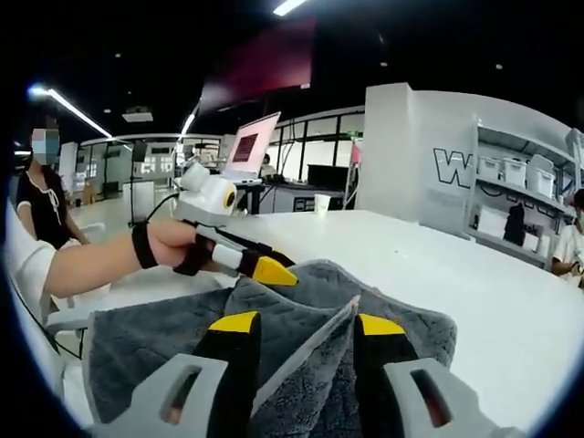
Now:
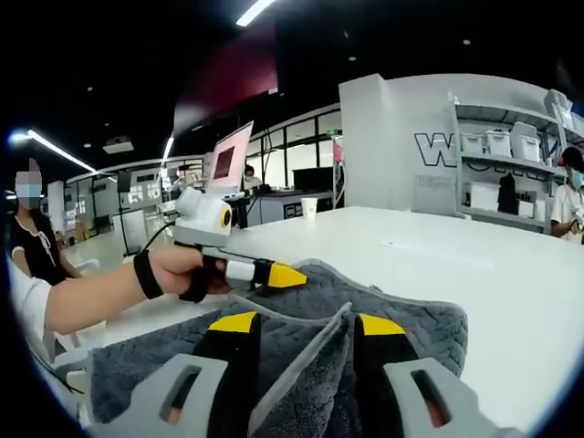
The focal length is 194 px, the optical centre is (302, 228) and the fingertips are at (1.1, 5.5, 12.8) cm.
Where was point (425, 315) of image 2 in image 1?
[419, 321]
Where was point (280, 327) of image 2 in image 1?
[288, 311]
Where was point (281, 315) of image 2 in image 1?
[290, 300]
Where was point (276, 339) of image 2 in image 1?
[285, 323]
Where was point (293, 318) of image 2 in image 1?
[301, 304]
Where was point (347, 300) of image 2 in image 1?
[354, 294]
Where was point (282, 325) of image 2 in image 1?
[289, 310]
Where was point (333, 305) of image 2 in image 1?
[339, 298]
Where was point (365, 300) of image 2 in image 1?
[367, 299]
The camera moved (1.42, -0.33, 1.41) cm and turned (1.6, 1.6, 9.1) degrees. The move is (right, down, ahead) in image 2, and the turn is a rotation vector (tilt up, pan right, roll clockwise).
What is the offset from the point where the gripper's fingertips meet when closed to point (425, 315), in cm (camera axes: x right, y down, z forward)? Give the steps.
Match in image 1: (419, 321)
Lens distortion: too large to triangulate
Depth by eye ≈ 15.9 cm
Right of the camera ≈ 13.0 cm
Down from the camera ≈ 9.2 cm
Offset = (right, down, depth) − fingertips = (13.0, 9.2, 15.9) − (1.1, 5.5, 12.8) = (11.9, 3.7, 3.1) cm
Would the fingertips close on that exact spot? no
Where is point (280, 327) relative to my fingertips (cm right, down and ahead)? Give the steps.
Match in image 1: (288, 311)
Lens distortion: too large to triangulate
Depth by eye ≈ 16.8 cm
Right of the camera ≈ -2.1 cm
Down from the camera ≈ 9.5 cm
Offset = (right, down, depth) − fingertips = (-2.1, 9.5, 16.8) − (1.1, 5.5, 12.8) = (-3.2, 4.0, 4.0) cm
Would the fingertips close on that exact spot? no
